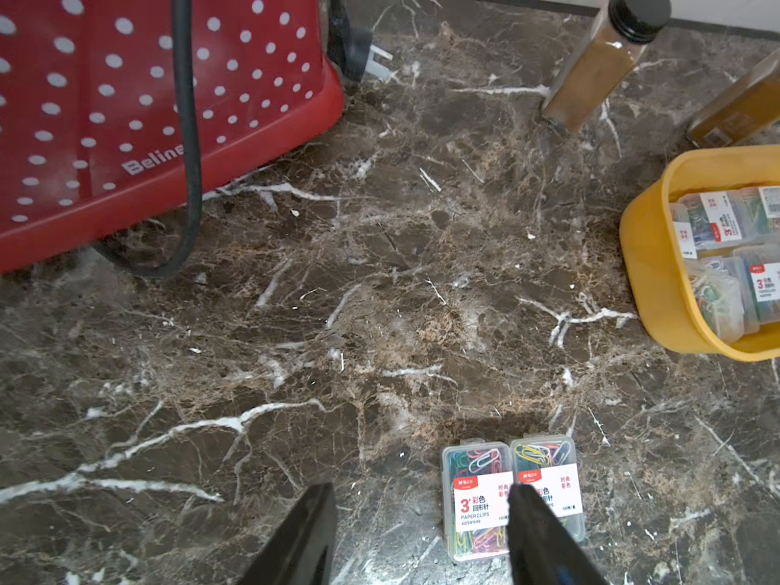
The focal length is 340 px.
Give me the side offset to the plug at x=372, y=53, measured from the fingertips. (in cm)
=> Left by 3.8 centimetres
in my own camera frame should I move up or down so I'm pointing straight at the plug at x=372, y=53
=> Up
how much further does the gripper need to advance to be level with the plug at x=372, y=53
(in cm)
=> 27.3 centimetres
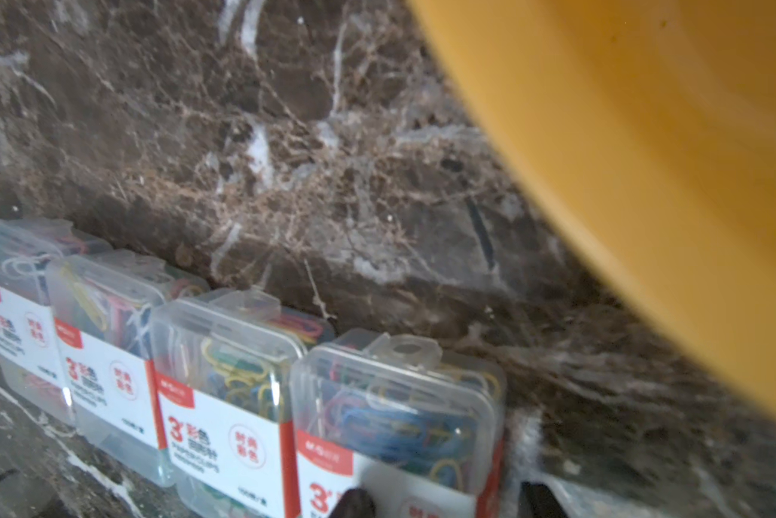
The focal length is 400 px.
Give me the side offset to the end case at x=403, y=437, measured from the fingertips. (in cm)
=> Left by 1.1 centimetres
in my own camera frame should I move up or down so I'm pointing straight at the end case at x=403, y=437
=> Up
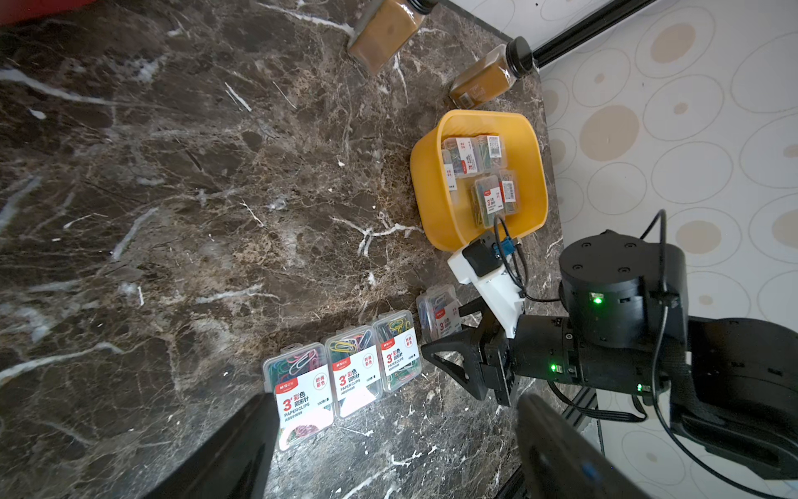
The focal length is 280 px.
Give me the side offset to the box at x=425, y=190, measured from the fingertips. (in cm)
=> Right by 3.6 centimetres
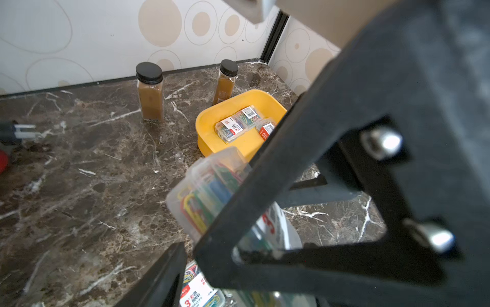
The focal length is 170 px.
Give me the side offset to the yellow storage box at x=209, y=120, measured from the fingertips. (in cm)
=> Left by 7.5 centimetres
